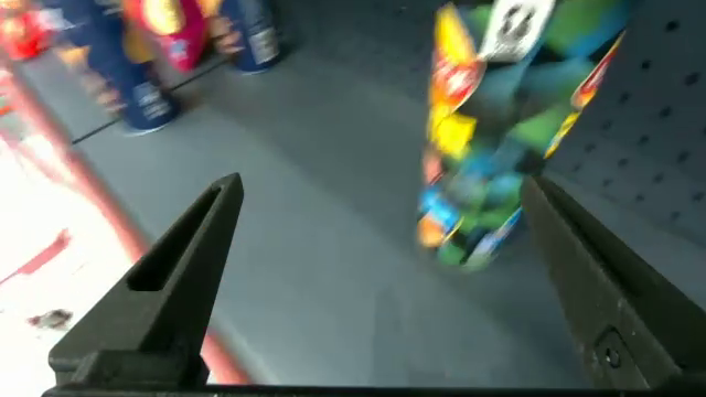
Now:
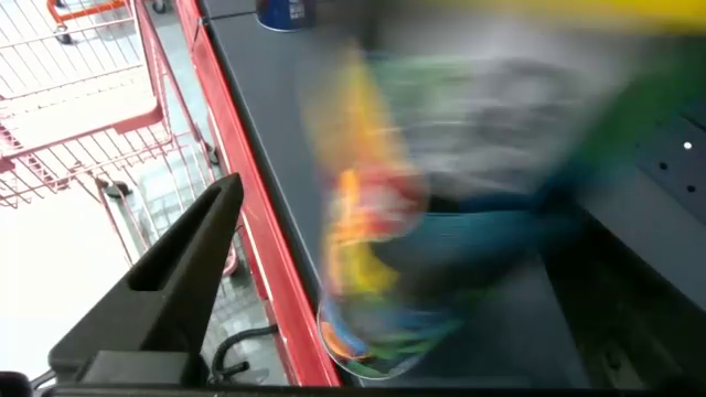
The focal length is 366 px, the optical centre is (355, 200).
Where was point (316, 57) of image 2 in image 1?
[191, 148]
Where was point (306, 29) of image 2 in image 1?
[171, 122]
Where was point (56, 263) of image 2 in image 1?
out of view
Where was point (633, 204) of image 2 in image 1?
hidden
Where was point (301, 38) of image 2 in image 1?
[170, 132]
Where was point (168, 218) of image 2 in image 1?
hidden
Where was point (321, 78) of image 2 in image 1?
[203, 169]
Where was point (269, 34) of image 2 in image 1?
[137, 140]
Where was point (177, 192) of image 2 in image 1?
hidden
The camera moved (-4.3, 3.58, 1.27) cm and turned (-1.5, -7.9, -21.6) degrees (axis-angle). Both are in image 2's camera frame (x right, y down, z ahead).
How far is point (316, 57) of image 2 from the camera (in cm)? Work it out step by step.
Match in image 1: (191, 148)
Lens distortion: small
With the camera's turn undone = (191, 148) rotated by (1.5, 7.9, 21.6) degrees = (277, 96)
Shift in x = 277 - 316 = -39 px
Pixels from centre = 277 - 355 = -78 px
Depth = (focal length * move right - pixels from centre * move ahead) / shift = (366 * (-4.3) - (-78) * 1.27) / (-39) = (-1573.8 - (-99.06)) / (-39) = -1474.74 / (-39) = 37.8 cm
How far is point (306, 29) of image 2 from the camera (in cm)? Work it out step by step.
Match in image 1: (171, 122)
Lens distortion: small
With the camera's turn undone = (171, 122) rotated by (1.5, 7.9, 21.6) degrees = (269, 66)
Shift in x = 269 - 306 = -37 px
Pixels from centre = 269 - 355 = -86 px
Depth = (focal length * move right - pixels from centre * move ahead) / shift = (366 * (-4.3) - (-86) * 1.27) / (-37) = (-1573.8 - (-109.22)) / (-37) = -1464.58 / (-37) = 39.6 cm
